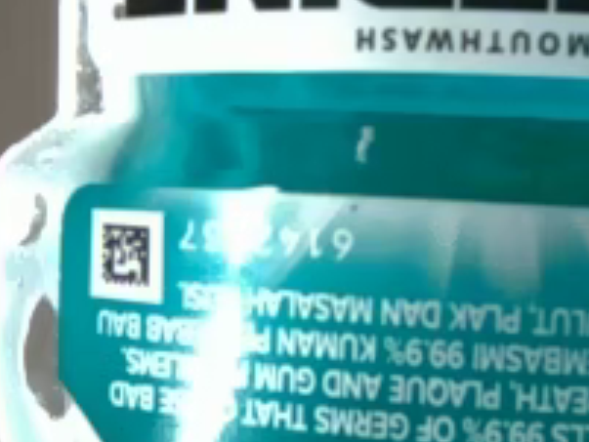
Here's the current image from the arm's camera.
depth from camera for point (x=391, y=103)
Its depth is about 65 mm.
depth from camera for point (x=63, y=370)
Its depth is about 73 mm.
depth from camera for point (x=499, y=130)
Its depth is about 63 mm.
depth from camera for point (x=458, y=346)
Its depth is about 61 mm.
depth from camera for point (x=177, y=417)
Its depth is about 69 mm.
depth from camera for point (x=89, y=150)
Its depth is about 74 mm.
